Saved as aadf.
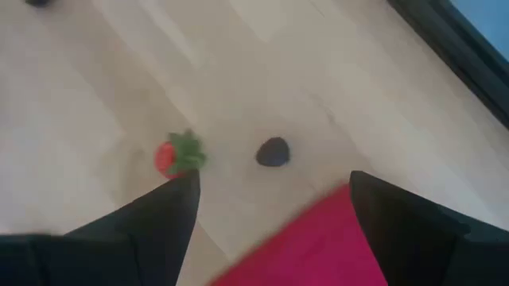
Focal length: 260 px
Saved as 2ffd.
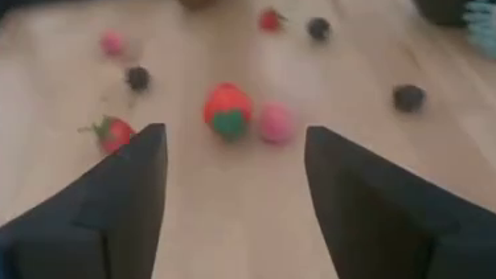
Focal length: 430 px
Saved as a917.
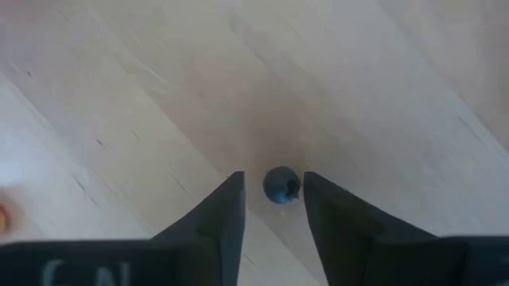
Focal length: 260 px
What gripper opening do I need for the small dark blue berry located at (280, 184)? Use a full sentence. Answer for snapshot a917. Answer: Width-wise, the small dark blue berry located at (280, 184) comes in at 15 mm.
